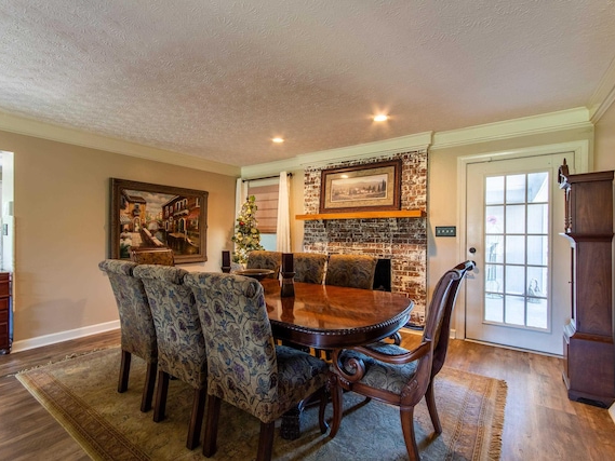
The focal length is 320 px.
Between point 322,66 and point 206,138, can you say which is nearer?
point 322,66

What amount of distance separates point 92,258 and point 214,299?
3123 millimetres

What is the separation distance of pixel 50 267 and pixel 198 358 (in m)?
2.76

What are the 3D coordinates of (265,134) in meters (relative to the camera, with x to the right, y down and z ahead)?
(-0.51, -1.14, 3.75)

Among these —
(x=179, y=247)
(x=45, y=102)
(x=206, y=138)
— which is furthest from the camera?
(x=179, y=247)

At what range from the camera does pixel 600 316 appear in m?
2.35

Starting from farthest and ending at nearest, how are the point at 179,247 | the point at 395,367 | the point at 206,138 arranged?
the point at 179,247, the point at 206,138, the point at 395,367

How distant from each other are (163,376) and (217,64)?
2.14m

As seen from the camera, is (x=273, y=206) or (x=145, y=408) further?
(x=273, y=206)

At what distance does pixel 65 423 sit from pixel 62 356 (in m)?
1.35

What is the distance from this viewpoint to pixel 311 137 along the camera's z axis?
3.88m

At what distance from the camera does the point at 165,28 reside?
5.90ft

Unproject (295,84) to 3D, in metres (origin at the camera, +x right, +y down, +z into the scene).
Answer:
(-0.10, -1.15, 2.50)

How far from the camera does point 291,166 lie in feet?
16.4

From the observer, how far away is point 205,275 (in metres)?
1.49

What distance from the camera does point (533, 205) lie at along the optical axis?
3.32m

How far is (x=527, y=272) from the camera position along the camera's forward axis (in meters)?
3.33

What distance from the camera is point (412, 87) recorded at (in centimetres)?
256

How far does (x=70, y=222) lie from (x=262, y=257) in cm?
227

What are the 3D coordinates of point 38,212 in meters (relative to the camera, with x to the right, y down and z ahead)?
(-2.89, -0.20, 3.29)

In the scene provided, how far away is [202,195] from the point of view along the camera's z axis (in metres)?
4.96

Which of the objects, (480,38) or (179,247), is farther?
(179,247)

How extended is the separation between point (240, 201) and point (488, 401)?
170 inches
